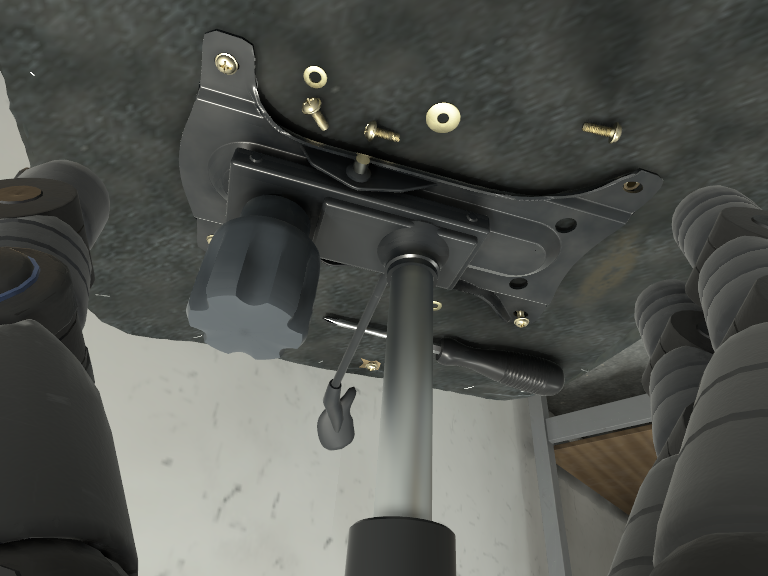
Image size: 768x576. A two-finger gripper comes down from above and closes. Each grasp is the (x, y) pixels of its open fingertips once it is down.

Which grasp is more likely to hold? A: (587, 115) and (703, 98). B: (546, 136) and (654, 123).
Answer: B

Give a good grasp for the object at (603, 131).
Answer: [[543, 139], [660, 117]]

